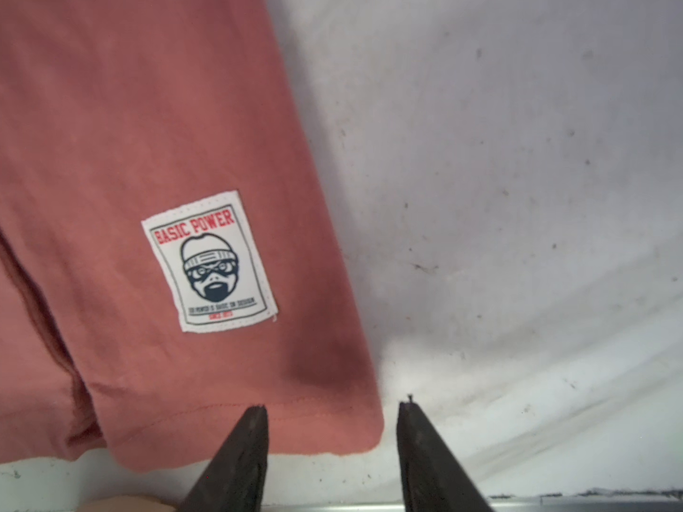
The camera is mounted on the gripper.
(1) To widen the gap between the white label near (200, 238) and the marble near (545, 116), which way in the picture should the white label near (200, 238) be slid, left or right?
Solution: Left.
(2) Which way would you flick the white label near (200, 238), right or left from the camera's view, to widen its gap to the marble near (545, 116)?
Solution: Left.
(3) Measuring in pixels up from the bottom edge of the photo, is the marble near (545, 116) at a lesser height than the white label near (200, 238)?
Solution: No.
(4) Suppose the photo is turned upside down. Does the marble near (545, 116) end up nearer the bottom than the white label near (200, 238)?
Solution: Yes.
